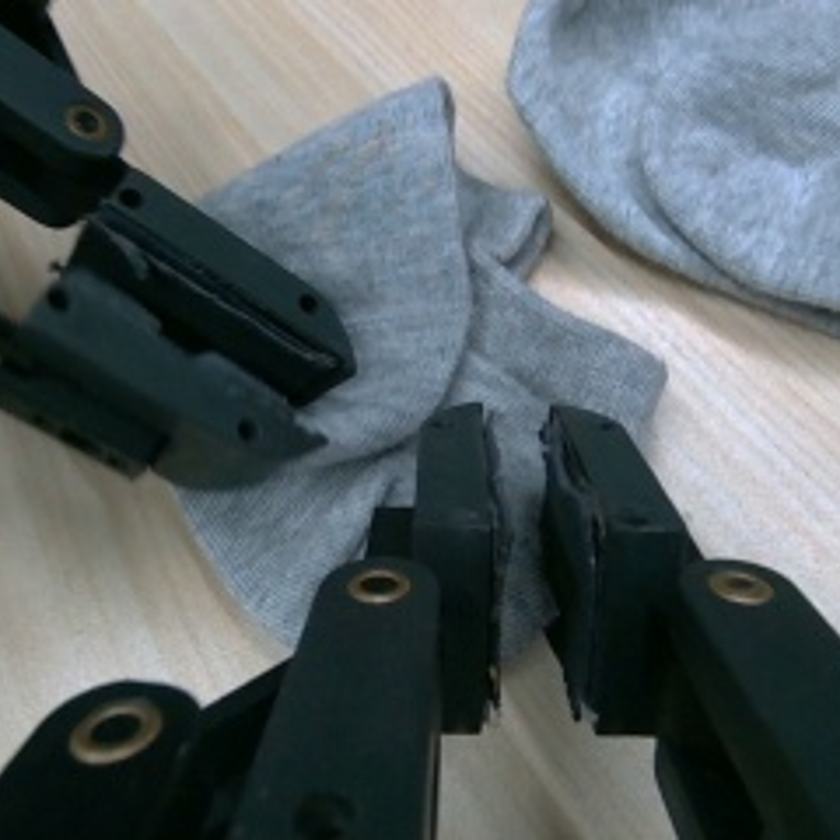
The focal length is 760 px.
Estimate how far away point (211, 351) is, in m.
0.097
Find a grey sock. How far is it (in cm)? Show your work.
Position in the image: (411, 239)
Opposite edges: (199, 539), (540, 300)
Span in pixels = √((540 − 199)² + (539 − 300)²) = 416 px
Physical span ≈ 5.7 cm
Distance from the camera = focal length × physical span / span in pixels = 760 × 5.7 / 416 = 10.4 cm
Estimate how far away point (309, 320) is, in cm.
10.1
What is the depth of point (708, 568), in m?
0.068
